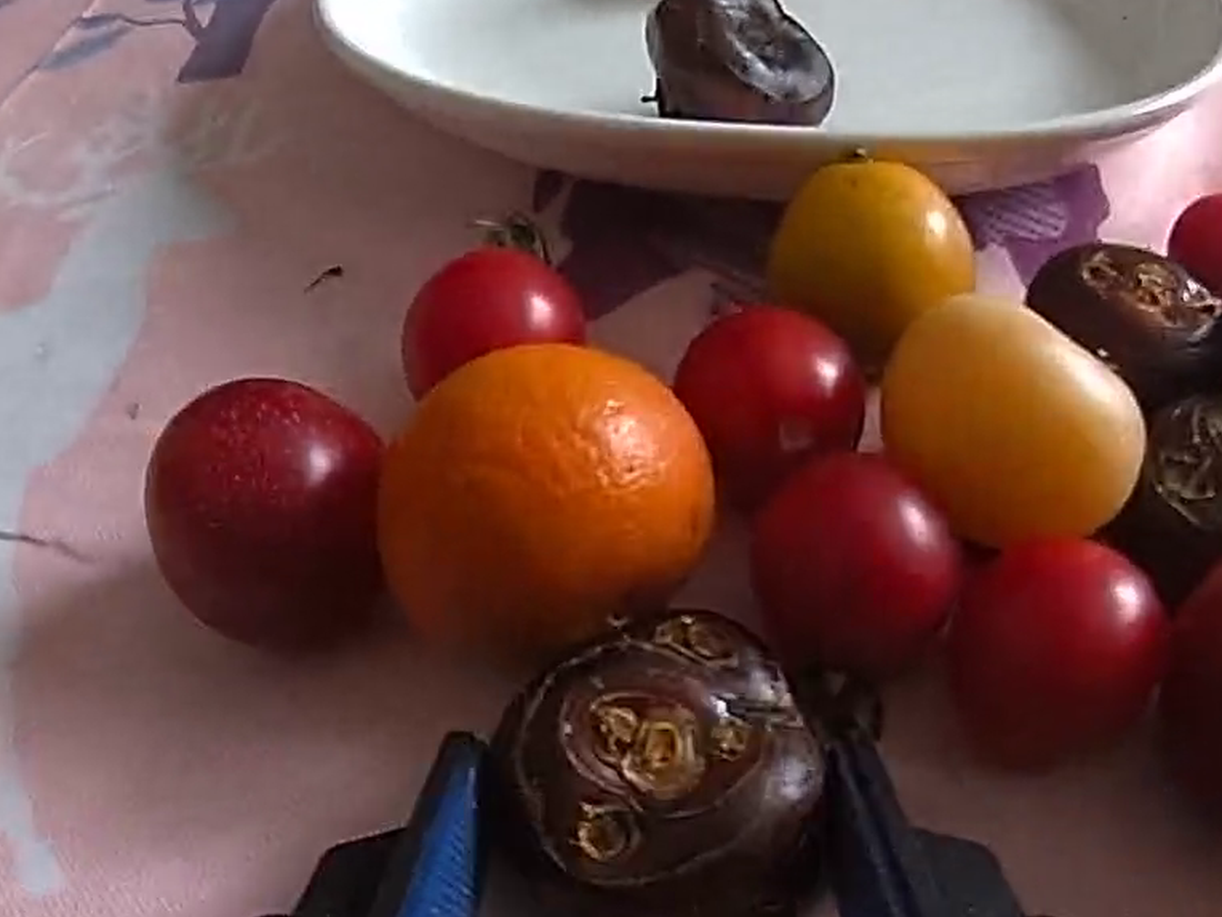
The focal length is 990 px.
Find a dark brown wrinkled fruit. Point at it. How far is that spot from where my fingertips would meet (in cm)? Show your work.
Where the fingertips would meet: at (653, 775), depth ≈ 13.1 cm
Dark brown wrinkled fruit: at (654, 760), depth ≈ 10.8 cm
Ahead = object depth - fingertip depth = 10.8 - 13.1 = -2.3 cm
Right of the fingertips ≈ 0.0 cm
Down from the fingertips ≈ -0.8 cm
Total distance = √(ahead² + right² + down²) = √((-2.3)² + 0.0² + (-0.8)²) = 2.4 cm
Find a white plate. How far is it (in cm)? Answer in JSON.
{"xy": [1002, 23], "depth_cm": 25.9}
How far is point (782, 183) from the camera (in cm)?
17.7
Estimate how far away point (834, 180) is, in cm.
15.8
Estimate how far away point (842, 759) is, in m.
0.112
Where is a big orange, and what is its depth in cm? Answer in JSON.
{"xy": [549, 485], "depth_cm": 11.3}
